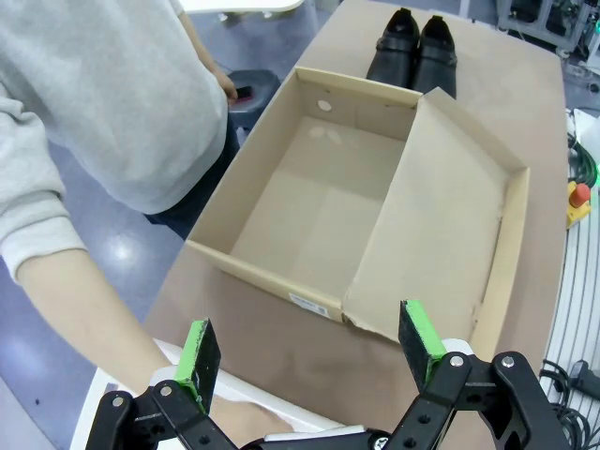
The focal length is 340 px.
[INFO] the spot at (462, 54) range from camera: 63.6 centimeters.
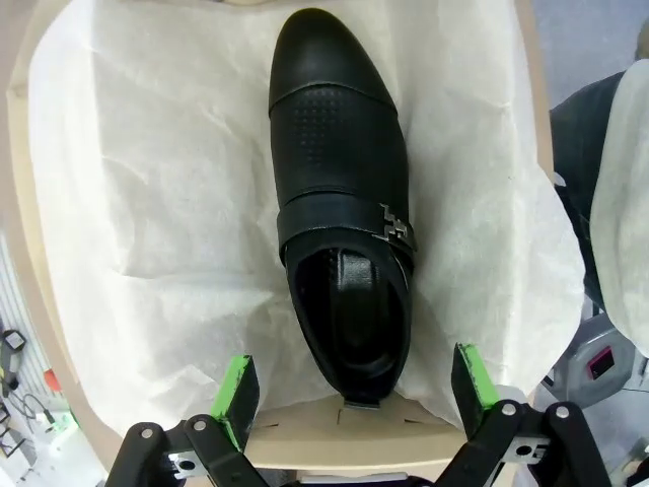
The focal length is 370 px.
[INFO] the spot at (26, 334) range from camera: 54.4 centimeters.
